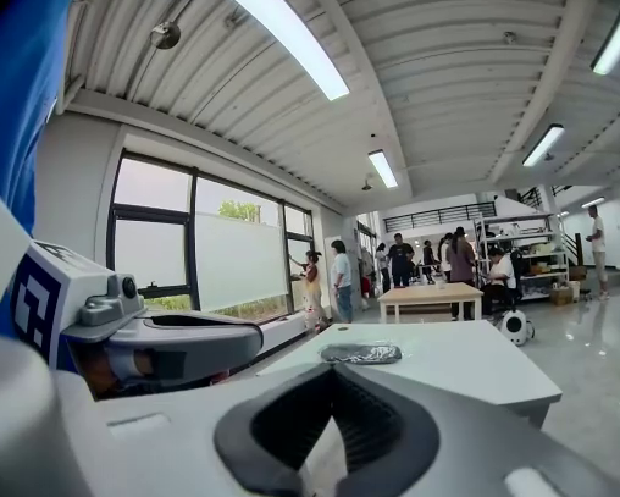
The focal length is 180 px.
range the surface at x=387, y=145 to the surface at x=365, y=226: 9.3 ft
camera depth of the surface at x=387, y=145: 8.3 ft
depth at the surface at x=382, y=131: 7.3 ft
nearer the camera, the surface at x=365, y=226 or the surface at x=200, y=137: the surface at x=200, y=137
the surface at x=337, y=320 z-depth: 12.3 ft
depth to the surface at x=363, y=202: 15.6 ft
depth reading for the surface at x=425, y=149: 8.3 ft
